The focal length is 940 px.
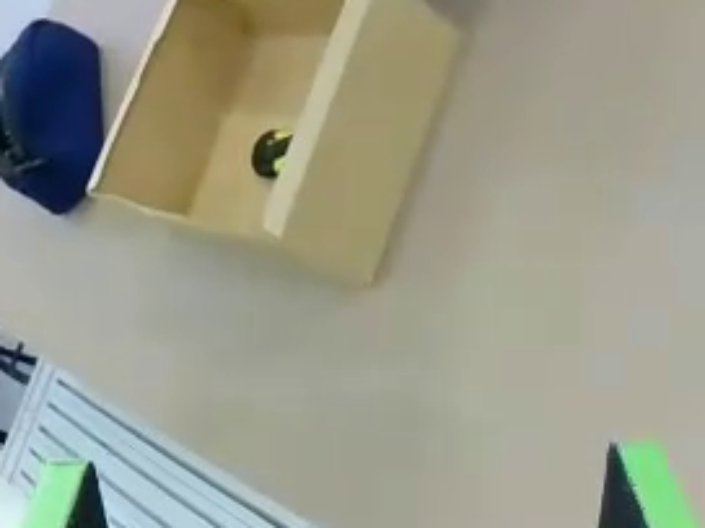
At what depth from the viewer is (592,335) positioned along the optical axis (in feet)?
1.562

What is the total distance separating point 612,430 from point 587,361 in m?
0.041

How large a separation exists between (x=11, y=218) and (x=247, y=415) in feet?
1.590

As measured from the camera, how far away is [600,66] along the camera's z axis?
52.5cm

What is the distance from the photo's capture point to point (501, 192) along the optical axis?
54.5 centimetres

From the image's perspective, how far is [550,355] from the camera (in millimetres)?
489

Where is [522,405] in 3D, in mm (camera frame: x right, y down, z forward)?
(90, 76, 491)

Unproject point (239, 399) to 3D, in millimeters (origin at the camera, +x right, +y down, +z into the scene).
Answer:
(-78, 95, 643)

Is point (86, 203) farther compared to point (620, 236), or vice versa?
point (86, 203)

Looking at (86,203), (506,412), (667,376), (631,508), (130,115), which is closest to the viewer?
(631,508)

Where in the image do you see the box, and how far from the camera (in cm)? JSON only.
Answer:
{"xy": [377, 120], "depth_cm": 56.9}

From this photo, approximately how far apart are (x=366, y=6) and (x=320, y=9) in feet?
0.395

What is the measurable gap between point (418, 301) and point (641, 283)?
0.145 metres

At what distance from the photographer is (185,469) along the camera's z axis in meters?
0.863

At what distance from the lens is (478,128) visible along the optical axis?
572 millimetres

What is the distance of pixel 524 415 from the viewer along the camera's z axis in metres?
0.490

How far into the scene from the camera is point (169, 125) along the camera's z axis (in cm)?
73.7

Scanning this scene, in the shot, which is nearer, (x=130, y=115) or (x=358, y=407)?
(x=358, y=407)
